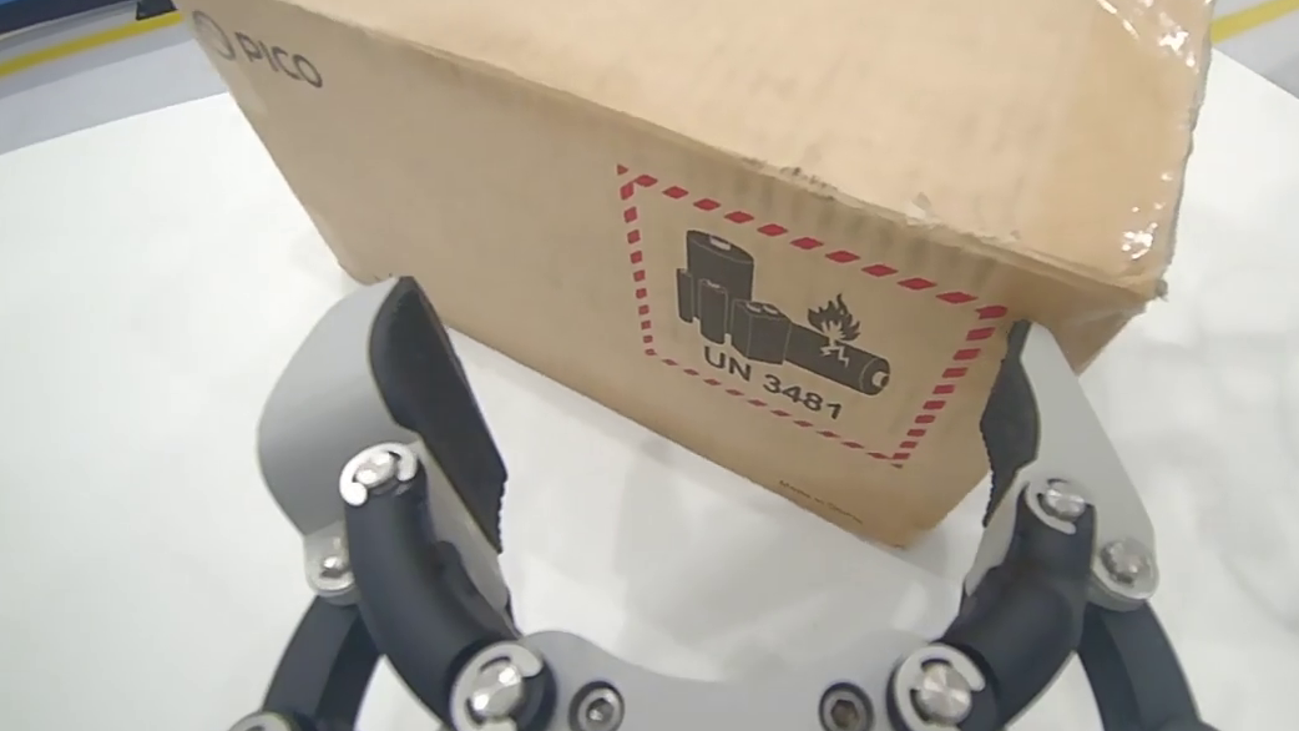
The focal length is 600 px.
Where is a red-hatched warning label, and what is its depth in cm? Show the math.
Location: (783, 336)
Opposite edges: (629, 266), (957, 387)
Span in pixels = sqrt((957 - 629)^2 + (387 - 266)^2) = 350 px
True span: about 9.3 cm
Distance = focal length * true span / span in pixels = 600 * 9.3 / 350 = 15.9 cm
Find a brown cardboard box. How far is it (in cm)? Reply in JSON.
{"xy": [711, 46], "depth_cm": 14.0}
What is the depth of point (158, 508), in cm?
22.5
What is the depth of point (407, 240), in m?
0.227
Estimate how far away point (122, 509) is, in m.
0.223
